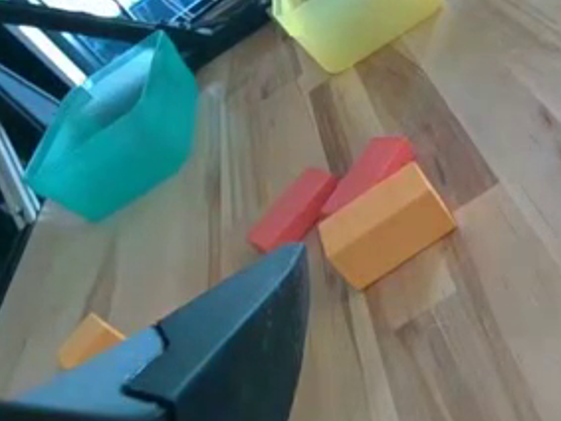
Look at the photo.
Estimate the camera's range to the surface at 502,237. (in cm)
about 29.2 cm
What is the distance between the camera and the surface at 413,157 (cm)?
about 37.3 cm
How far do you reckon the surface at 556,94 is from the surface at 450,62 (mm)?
about 104 mm
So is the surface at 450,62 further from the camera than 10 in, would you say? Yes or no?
yes
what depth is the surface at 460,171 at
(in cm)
about 34.2 cm
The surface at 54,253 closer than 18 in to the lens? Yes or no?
no
